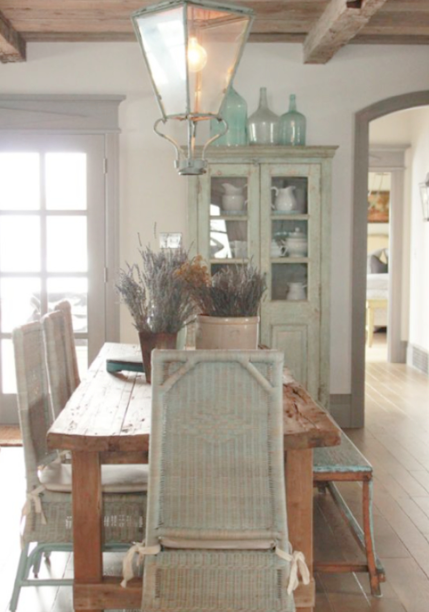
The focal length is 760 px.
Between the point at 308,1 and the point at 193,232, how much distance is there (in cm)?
156

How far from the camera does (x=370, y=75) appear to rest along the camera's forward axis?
545 cm

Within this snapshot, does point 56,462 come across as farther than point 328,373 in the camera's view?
No

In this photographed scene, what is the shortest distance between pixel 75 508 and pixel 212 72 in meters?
1.53

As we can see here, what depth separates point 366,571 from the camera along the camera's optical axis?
283 cm

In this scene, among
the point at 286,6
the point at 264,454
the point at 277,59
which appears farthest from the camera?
the point at 277,59

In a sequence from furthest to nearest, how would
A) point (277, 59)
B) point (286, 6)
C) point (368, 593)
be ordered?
point (277, 59) > point (286, 6) > point (368, 593)

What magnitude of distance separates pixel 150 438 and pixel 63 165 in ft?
12.1

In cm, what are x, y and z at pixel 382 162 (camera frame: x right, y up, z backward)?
(183, 157, -834)

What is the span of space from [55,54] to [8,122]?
57 cm

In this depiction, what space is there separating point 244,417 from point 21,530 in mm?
1036

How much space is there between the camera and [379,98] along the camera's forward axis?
5465 millimetres

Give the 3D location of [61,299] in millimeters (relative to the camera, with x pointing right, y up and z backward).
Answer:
(-1092, 45, -5445)

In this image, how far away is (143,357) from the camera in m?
3.00

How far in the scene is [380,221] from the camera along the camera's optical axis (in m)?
12.0

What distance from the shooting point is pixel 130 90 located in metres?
5.36

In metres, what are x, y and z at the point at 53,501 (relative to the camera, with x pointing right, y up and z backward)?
(-0.53, -0.65, -2.53)

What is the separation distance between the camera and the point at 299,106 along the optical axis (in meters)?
5.41

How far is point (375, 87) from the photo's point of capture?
546cm

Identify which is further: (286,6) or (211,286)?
(286,6)

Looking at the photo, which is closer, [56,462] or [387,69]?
[56,462]

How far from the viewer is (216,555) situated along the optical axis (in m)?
2.09

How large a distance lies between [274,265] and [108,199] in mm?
1274
